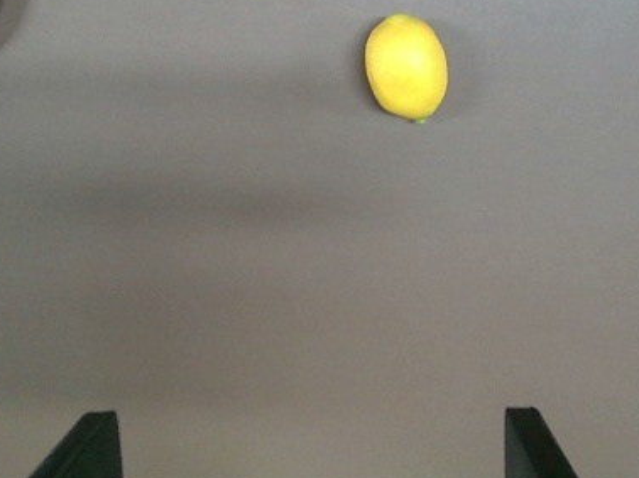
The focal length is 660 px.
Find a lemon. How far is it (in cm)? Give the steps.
Pixel: (404, 51)
Edges: (406, 16), (406, 117)
Span in pixels = 117 − 16 = 101 px
Actual span ≈ 7.9 cm
Distance from the camera = focal length × actual span / span in pixels = 660 × 7.9 / 101 = 51.6 cm
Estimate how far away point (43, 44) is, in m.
0.55
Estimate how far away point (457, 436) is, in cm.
61.9
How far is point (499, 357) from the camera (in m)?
0.60
